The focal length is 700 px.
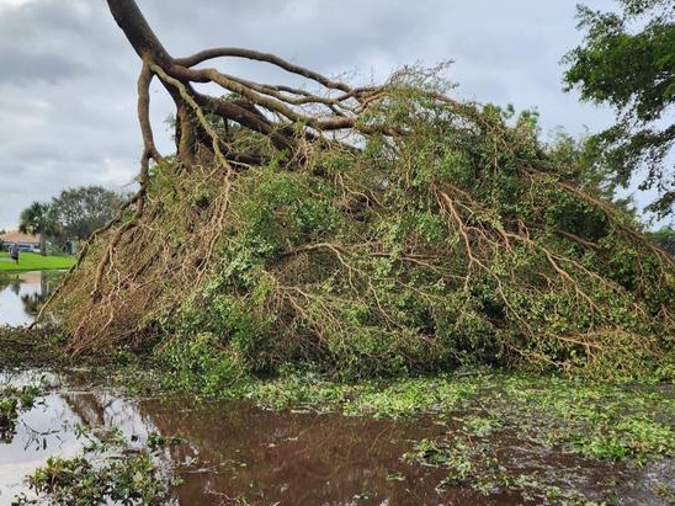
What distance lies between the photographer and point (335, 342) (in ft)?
25.5

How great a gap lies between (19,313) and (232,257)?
1006 centimetres

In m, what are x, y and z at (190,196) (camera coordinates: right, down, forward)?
(-2.04, -0.79, 9.69)

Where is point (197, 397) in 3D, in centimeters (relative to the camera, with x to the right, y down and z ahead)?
(-147, 151, 739)

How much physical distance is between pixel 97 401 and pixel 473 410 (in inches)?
152

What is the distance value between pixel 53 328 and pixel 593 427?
26.9 feet

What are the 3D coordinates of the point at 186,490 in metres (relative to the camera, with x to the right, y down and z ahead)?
(-0.97, 1.52, 4.52)

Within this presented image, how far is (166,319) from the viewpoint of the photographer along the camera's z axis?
28.5 ft

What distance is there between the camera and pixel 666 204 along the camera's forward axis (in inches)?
652

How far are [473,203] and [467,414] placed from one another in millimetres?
3641

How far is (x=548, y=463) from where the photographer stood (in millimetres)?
4888

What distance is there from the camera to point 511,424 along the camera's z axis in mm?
5986

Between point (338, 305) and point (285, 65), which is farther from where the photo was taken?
point (285, 65)

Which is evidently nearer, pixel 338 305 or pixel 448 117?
pixel 338 305

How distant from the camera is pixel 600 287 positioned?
8776mm

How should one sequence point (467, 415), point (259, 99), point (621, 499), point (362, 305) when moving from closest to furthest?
1. point (621, 499)
2. point (467, 415)
3. point (362, 305)
4. point (259, 99)

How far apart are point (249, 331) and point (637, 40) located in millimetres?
10524

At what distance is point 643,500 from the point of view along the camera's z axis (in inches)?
164

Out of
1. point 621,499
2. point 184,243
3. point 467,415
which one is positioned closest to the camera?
point 621,499

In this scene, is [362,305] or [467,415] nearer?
[467,415]

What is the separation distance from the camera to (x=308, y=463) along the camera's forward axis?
5.07m

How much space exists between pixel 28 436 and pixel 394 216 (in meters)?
5.12

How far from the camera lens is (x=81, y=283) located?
10519 mm
